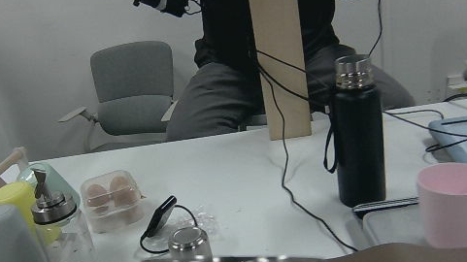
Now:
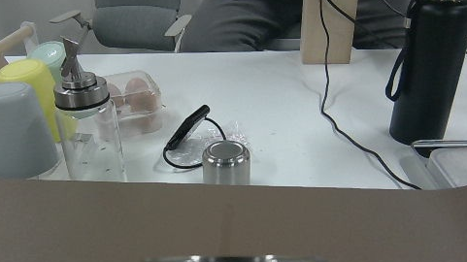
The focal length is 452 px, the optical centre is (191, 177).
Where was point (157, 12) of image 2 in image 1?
[154, 99]
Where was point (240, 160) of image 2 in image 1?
[199, 242]
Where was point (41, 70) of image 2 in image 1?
[25, 190]
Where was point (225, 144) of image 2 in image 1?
[187, 230]
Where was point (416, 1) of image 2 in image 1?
[330, 91]
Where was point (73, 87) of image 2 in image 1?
[46, 206]
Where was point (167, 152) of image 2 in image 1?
[144, 240]
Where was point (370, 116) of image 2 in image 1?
[324, 184]
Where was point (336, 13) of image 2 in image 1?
[290, 95]
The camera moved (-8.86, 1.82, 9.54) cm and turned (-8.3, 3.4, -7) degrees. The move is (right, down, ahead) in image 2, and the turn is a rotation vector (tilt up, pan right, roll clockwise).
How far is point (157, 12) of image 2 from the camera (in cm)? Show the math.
Same point in image 1: (154, 99)
Lens distortion: small
With the camera's turn undone = (154, 99) rotated by (8.3, -3.4, 7) degrees = (139, 23)
Parallax in x = 139 − 157 = -18 px
Pixels from centre = 139 − 191 = -52 px
Depth = (focal length × move right − pixels from centre × move ahead) ÷ parallax = (452 × (-8.86) − (-52) × 9.54) ÷ (-18) = (-4004.72 − (-496.08)) ÷ (-18) = -3508.64 ÷ (-18) = 194.9 cm
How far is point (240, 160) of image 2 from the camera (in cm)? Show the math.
Same point in image 1: (199, 242)
Lens distortion: small
With the camera's turn undone = (199, 242) rotated by (8.3, -3.4, 7) degrees = (168, 175)
Parallax in x = 168 − 240 = -72 px
Pixels from centre = 168 − 191 = -23 px
Depth = (focal length × move right − pixels from centre × move ahead) ÷ parallax = (452 × (-8.86) − (-23) × 9.54) ÷ (-72) = (-4004.72 − (-219.42)) ÷ (-72) = -3785.3 ÷ (-72) = 52.6 cm
